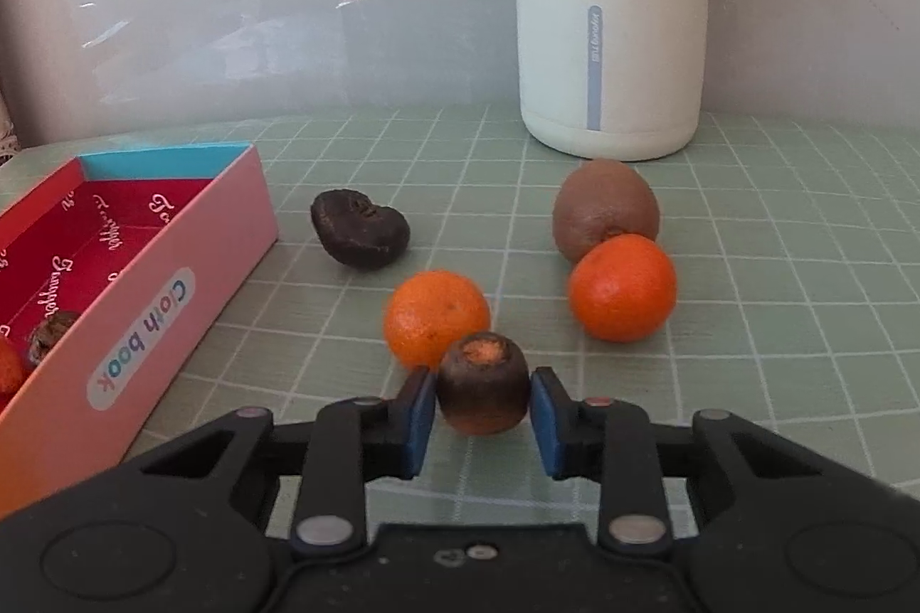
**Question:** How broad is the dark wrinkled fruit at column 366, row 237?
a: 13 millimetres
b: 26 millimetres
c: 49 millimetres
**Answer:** c

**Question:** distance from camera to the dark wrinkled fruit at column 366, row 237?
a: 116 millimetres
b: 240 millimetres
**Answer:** b

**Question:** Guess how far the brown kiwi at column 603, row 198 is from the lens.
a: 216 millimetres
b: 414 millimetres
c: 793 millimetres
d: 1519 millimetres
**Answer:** a

